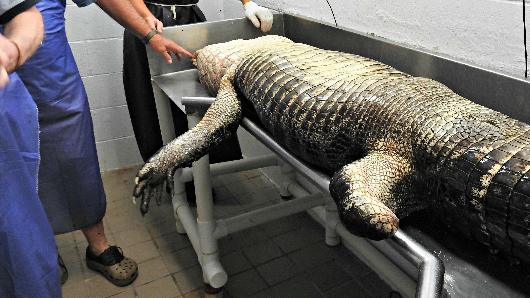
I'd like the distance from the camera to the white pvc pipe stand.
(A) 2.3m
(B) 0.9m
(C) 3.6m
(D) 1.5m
A
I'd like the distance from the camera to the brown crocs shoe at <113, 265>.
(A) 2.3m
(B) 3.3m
A
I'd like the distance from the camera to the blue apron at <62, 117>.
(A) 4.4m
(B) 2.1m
B
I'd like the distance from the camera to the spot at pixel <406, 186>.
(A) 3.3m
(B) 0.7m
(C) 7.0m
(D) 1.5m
D
